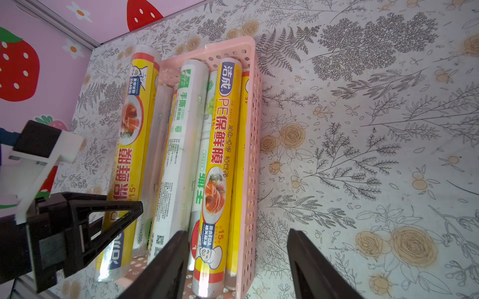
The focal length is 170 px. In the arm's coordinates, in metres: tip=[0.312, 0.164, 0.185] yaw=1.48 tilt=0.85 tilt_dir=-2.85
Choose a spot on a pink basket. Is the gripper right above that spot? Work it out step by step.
Pink basket: pixel (238, 48)
Going straight down, the gripper lands at: (282, 219)
Gap right in the image ≈ -0.038 m
Gap up in the image ≈ 0.233 m
Image right, in the arm's axes = (cos(yaw), sin(yaw)) = (cos(1.48), sin(1.48)) = (0.091, 0.996)
Image up, in the arm's axes = (-sin(yaw), cos(yaw)) = (-0.996, 0.091)
Move = gap right × image right + gap up × image up = -0.038 × (0.091, 0.996) + 0.233 × (-0.996, 0.091) = (-0.236, -0.017) m
Goal = tip + move = (0.312, 0.164) + (-0.236, -0.017) = (0.076, 0.147) m
Distance to move = √((-0.236)² + (-0.017)²) = 0.237 m
Lined up (within 0.02 m)? 0.237 ≥ 0.02, so no
